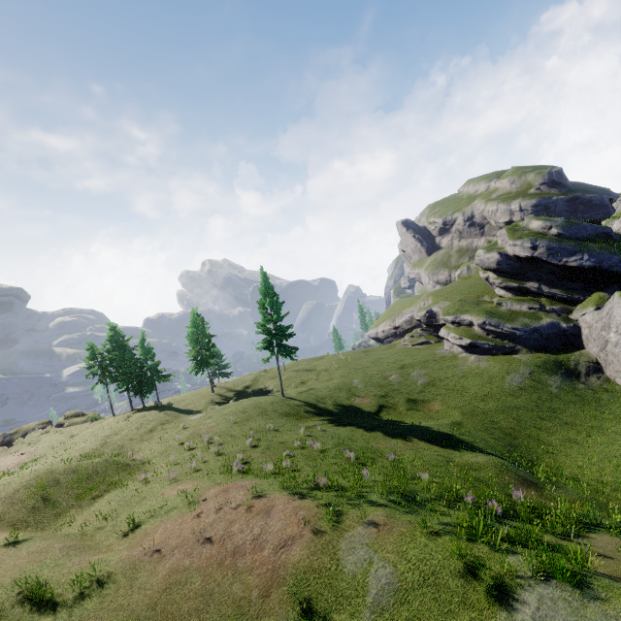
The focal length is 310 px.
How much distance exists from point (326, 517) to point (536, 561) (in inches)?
260

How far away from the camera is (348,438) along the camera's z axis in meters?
25.1

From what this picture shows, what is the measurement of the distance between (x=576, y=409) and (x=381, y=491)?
24486mm

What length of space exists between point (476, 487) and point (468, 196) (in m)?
72.8

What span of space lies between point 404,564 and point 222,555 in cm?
663

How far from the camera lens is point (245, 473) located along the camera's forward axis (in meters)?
18.9

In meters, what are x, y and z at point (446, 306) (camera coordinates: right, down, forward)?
(20.03, -0.64, 45.62)

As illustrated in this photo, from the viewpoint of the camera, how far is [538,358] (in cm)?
3391

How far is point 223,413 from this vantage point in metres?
32.3

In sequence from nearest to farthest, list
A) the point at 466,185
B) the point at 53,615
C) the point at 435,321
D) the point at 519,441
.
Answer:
the point at 53,615
the point at 519,441
the point at 435,321
the point at 466,185

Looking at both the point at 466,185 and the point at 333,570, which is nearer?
the point at 333,570

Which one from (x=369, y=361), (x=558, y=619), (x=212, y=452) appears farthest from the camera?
(x=369, y=361)

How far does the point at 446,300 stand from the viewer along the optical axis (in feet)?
167

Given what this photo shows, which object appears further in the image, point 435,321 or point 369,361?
point 435,321

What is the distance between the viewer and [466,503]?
13078 millimetres

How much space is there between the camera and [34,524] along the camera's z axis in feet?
55.8

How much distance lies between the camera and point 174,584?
10.8 metres

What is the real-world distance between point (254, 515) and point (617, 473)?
76.4ft

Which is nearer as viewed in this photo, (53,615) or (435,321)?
(53,615)

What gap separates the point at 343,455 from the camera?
2044cm

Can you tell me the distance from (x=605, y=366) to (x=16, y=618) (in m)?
44.4

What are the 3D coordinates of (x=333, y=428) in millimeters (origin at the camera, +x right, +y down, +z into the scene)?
(2041, 10554, 27797)

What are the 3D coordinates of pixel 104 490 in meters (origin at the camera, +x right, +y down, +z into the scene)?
(-13.33, 11.64, 20.08)
